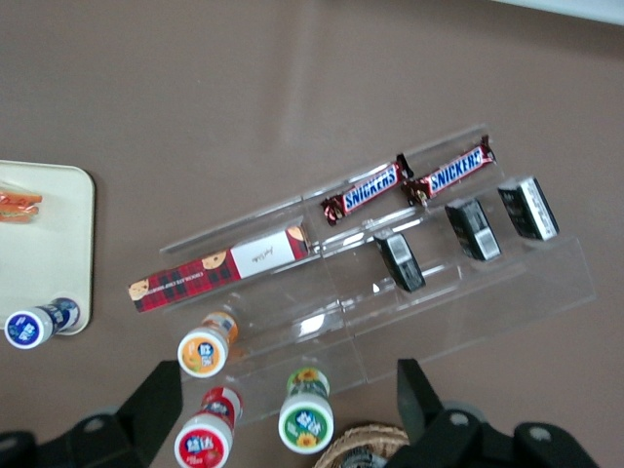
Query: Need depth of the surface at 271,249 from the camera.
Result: 0.475 meters
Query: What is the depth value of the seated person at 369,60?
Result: I can't spot any seated person.
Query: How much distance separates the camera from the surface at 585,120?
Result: 0.561 meters
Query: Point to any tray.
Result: 49,245
